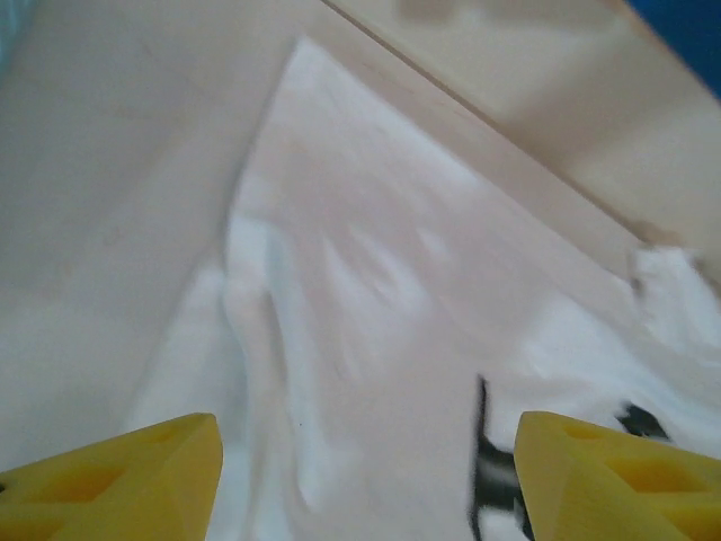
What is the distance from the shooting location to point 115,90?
22.0 cm

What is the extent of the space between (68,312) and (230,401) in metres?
0.080

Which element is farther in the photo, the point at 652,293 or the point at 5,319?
the point at 652,293

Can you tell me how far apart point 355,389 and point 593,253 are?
11.48 inches

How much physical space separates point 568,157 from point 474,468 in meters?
0.295

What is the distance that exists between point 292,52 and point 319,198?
102 millimetres

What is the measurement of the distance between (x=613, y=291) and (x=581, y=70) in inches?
8.12

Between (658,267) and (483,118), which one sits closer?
(483,118)

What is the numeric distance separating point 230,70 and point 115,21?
6.1 centimetres

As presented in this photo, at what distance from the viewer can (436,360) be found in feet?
0.931

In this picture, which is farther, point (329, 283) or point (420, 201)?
point (420, 201)

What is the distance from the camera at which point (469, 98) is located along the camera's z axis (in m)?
0.372

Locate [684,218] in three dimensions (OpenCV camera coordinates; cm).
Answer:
(33.9, -5.4, 46.0)

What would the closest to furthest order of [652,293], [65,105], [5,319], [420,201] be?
[5,319] < [65,105] < [420,201] < [652,293]

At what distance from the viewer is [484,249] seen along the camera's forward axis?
0.336m

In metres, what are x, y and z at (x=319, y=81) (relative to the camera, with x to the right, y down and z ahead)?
(-0.028, -0.124, 0.292)

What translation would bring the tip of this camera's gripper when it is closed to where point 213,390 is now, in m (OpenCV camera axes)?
(-0.071, 0.022, 0.115)

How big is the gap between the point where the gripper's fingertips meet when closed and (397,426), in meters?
0.173

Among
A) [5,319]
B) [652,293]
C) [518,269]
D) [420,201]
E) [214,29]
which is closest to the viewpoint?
[5,319]

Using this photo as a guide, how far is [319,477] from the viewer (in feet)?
0.736

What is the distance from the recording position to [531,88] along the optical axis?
353 mm

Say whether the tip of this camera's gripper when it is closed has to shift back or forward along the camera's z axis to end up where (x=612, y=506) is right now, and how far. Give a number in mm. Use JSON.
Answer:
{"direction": "back", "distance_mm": 34}

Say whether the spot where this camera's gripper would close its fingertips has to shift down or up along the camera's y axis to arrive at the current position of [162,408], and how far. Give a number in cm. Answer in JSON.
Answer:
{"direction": "down", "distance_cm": 2.7}

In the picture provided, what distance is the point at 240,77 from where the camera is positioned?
0.261 metres

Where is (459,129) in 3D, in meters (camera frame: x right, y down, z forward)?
(0.079, -0.114, 0.357)

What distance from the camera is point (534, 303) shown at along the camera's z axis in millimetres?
351

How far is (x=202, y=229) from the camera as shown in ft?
0.741
